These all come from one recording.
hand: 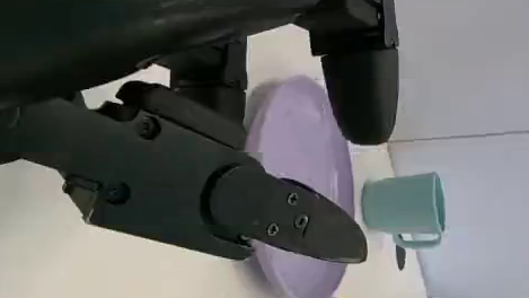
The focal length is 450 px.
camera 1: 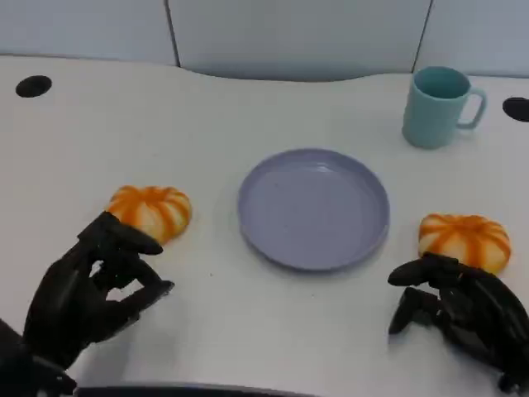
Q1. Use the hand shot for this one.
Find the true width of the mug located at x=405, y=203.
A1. 11.5 centimetres.

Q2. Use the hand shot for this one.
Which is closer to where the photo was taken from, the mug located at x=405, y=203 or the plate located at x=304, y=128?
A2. The plate.

